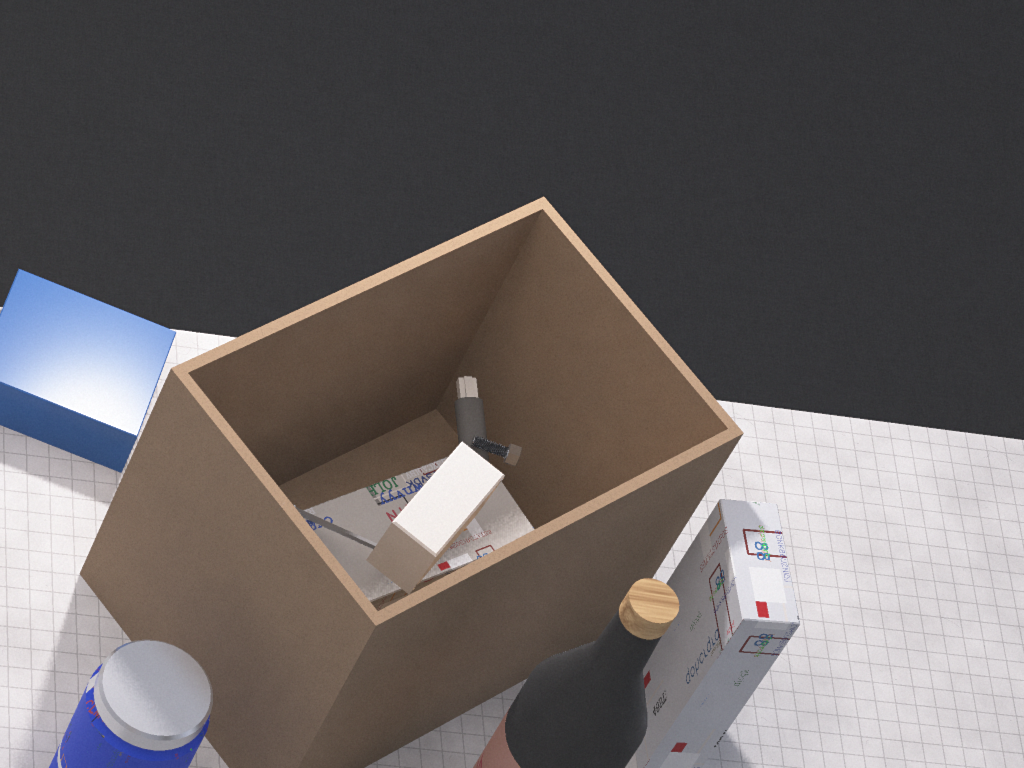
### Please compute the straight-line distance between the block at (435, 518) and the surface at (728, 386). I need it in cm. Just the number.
129

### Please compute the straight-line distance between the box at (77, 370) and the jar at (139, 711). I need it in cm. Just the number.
31

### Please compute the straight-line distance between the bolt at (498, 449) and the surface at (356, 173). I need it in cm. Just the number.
115

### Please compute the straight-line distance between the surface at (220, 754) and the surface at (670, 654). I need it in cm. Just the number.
29

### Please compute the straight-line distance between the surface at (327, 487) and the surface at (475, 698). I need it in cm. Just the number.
18

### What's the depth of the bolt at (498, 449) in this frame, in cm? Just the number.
271

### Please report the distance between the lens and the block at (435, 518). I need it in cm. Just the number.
256

